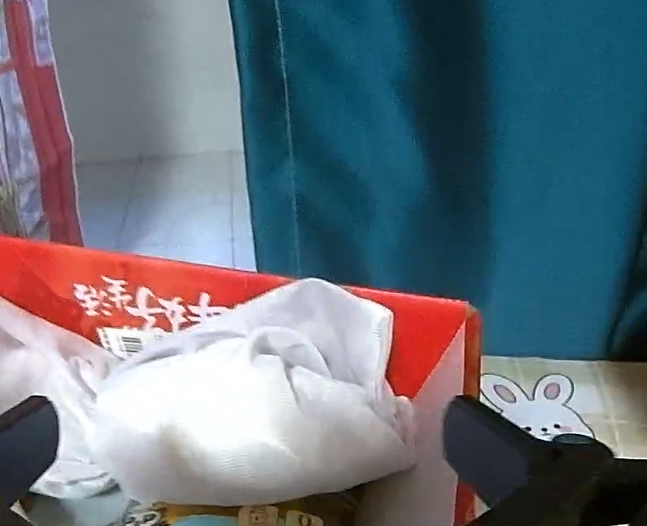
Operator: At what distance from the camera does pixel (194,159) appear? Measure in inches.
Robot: 79 inches.
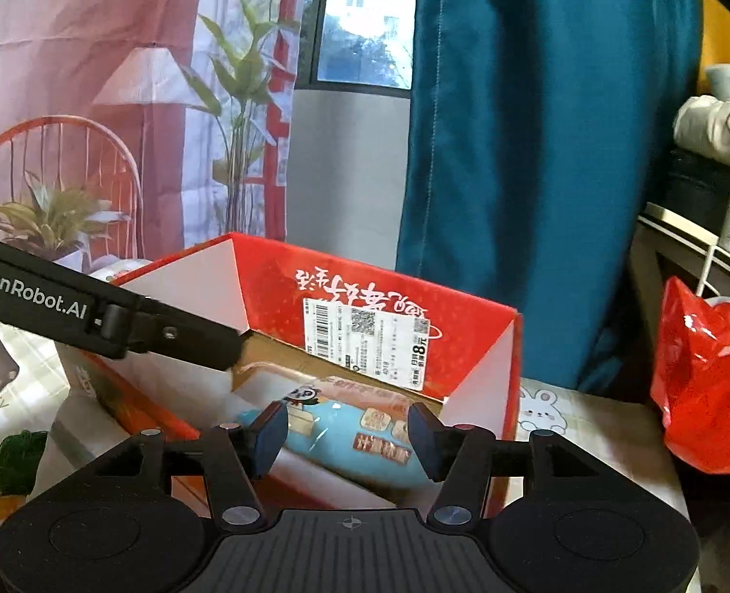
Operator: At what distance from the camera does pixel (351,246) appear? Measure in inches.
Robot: 82 inches.
